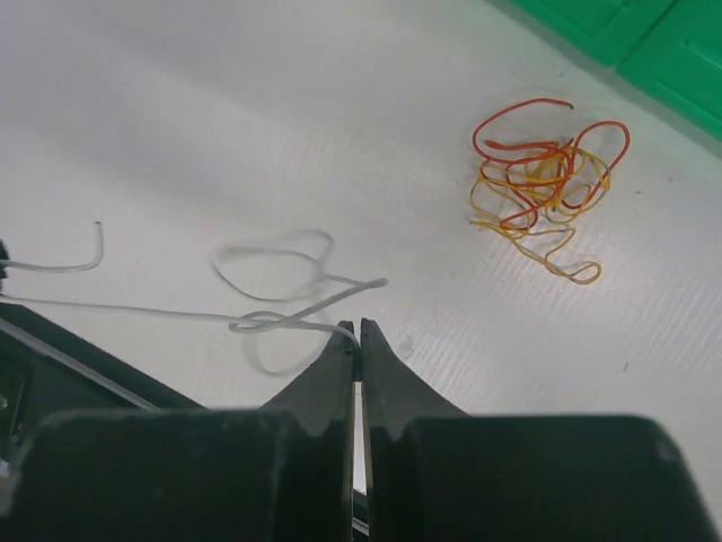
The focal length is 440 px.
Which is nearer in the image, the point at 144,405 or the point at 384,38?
the point at 384,38

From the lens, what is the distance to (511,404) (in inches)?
10.99

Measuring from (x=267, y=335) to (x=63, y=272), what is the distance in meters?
0.174

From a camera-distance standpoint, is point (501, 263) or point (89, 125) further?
point (89, 125)

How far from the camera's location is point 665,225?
241mm

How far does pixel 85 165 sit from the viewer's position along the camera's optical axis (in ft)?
1.034

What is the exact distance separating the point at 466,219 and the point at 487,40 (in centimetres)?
10.0

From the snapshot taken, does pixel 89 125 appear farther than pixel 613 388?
Yes

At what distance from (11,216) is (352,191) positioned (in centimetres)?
27.4

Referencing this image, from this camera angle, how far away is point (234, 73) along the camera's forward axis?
0.913 feet

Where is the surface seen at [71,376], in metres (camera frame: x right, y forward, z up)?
(-0.237, 0.355, -0.081)

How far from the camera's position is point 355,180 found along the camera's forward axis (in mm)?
274

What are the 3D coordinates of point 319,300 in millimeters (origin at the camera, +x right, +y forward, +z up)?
(-28, 295, -16)

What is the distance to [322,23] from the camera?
0.261 m

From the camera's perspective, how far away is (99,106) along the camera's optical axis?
30.4cm

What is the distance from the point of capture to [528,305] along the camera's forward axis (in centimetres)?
26.5

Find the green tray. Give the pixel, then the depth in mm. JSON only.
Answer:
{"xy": [666, 45], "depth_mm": 187}

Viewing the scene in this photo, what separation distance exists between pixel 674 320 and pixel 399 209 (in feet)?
0.558

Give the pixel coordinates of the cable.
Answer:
(288, 323)
